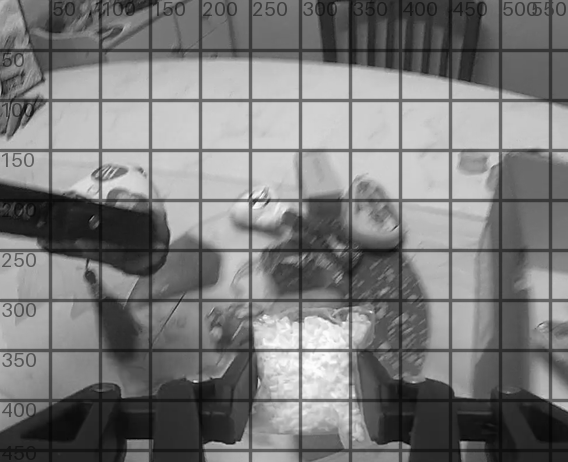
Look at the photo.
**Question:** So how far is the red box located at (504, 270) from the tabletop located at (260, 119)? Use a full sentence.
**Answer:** Measured in 3D, the distance from the red box located at (504, 270) to the tabletop located at (260, 119) is 39.0 cm.

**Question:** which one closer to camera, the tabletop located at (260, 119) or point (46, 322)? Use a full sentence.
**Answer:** Of point (46, 322) and the tabletop located at (260, 119), the one nearer the lens is point (46, 322).

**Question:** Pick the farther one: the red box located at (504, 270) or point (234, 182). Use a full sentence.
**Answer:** Measured from the camera, the farther of the red box located at (504, 270) and point (234, 182) is point (234, 182).

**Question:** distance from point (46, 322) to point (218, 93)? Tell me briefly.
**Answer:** The distance of point (46, 322) from point (218, 93) is about 41.0 cm.

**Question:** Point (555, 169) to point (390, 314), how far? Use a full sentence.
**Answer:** The direct distance between point (555, 169) and point (390, 314) works out to 16.6 cm.

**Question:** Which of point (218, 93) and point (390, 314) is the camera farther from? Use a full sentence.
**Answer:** Between point (218, 93) and point (390, 314), the object deeper in the scene is point (218, 93).

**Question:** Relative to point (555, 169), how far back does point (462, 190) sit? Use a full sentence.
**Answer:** Relative to the camera, point (462, 190) is deeper than point (555, 169) by 14.9 cm.

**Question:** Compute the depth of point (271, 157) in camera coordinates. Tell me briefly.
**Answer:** Point (271, 157) lies at roughly 48.1 cm from the camera.

